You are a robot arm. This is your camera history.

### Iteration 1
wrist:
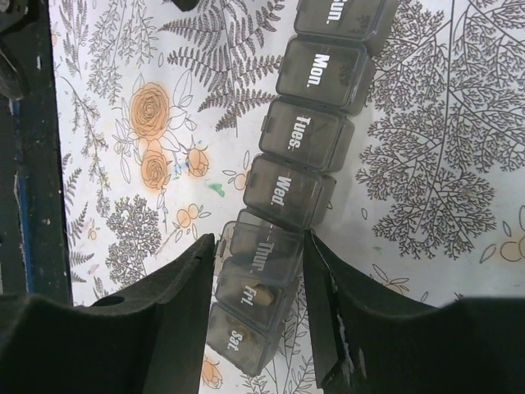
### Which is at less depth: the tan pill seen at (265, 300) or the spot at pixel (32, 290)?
I'd say the tan pill seen at (265, 300).

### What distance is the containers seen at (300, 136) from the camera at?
Looks like 14.8 cm.


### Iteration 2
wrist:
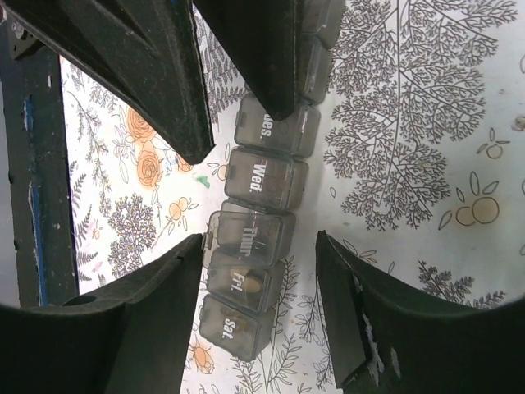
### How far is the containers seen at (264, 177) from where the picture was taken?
16.2 cm.


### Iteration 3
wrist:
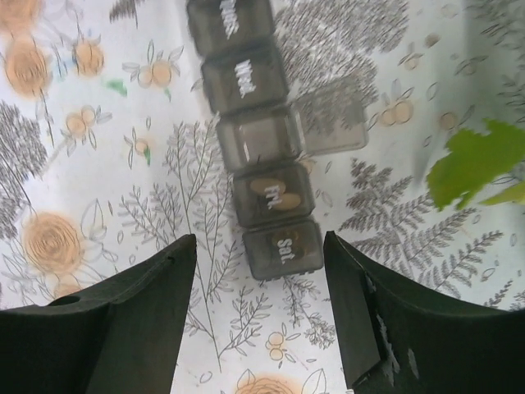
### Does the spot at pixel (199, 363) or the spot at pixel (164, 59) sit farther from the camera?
Probably the spot at pixel (199, 363).

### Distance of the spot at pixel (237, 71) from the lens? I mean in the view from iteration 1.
Roughly 18.9 cm.

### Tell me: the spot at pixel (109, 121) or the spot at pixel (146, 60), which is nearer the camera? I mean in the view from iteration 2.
It's the spot at pixel (146, 60).


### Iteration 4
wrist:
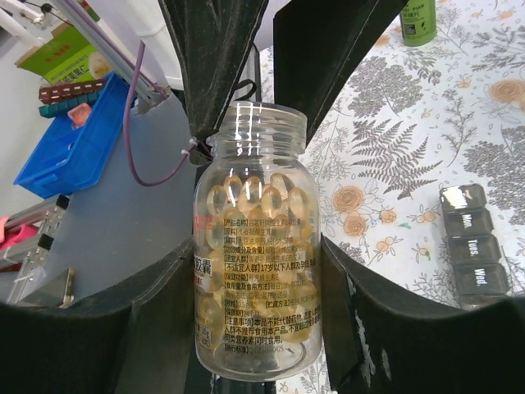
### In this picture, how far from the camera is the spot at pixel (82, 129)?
It's 73.5 cm away.

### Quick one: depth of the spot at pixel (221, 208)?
The spot at pixel (221, 208) sits about 11.1 cm away.


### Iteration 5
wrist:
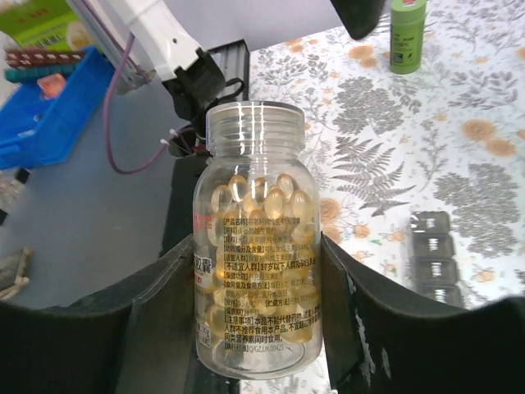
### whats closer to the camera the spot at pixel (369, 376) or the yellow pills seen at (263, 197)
That would be the spot at pixel (369, 376).

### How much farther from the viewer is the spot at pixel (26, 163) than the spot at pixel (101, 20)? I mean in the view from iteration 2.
Something like 25.3 cm.

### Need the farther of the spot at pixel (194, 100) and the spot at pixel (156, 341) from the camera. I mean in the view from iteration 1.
The spot at pixel (194, 100).


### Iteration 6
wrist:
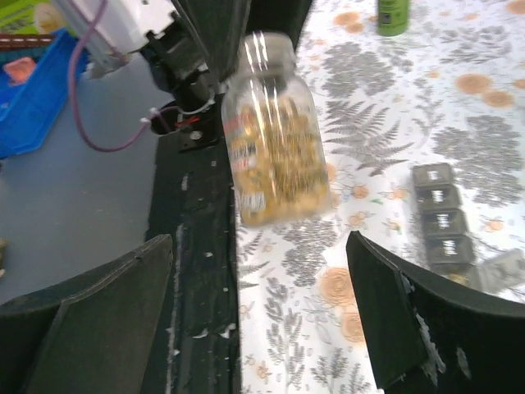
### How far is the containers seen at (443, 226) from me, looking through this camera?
It's 30.5 cm away.

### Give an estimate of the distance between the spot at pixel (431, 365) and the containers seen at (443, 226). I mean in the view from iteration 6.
Around 26.4 cm, point to point.

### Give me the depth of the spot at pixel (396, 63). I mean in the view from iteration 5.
I'd say 53.7 cm.

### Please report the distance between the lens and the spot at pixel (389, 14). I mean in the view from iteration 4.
12.6 cm, roughly.

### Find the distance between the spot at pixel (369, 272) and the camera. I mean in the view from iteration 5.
9.7 cm, roughly.

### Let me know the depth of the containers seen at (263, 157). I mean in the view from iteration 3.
Depth: 15.8 cm.

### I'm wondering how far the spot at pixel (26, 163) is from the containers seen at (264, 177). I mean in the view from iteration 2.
Looks like 32.3 cm.

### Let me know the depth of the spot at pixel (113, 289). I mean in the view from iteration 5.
That's 8.5 cm.

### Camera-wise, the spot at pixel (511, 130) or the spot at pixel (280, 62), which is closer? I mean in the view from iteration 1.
Pretty sure it's the spot at pixel (511, 130).

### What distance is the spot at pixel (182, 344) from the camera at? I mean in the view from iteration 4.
Around 10.6 cm.

